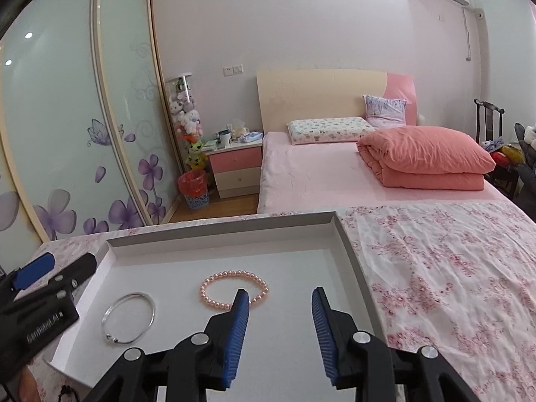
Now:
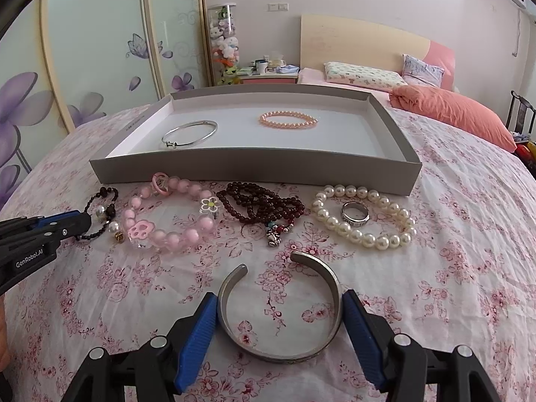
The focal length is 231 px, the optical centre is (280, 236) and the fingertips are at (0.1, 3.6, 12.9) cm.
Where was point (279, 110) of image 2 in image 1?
[224, 268]
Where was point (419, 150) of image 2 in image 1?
[404, 296]
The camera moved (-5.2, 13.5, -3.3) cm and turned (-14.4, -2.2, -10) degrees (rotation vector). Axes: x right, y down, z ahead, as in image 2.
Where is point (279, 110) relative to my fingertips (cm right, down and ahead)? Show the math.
Same point in image 1: (224, 268)
Lens distortion: too large to triangulate
Depth ~ 28.9 cm
Right of the camera ~ -0.1 cm
Down from the camera ~ -17.8 cm
From the fingertips = (right, down, depth) - fingertips = (-0.1, -17.8, 28.9) - (0.1, 3.6, 12.9) = (-0.2, -21.4, 16.0) cm
Would closing now pinch that exact spot? no
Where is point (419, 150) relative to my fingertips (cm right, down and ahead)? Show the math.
Same point in image 1: (404, 296)
Lens distortion: too large to triangulate
Depth ~ 23.5 cm
Right of the camera ~ 17.2 cm
Down from the camera ~ -10.7 cm
From the fingertips = (right, down, depth) - fingertips = (17.2, -10.7, 23.5) - (0.1, 3.6, 12.9) = (17.1, -14.3, 10.6) cm
Would closing now pinch that exact spot? no
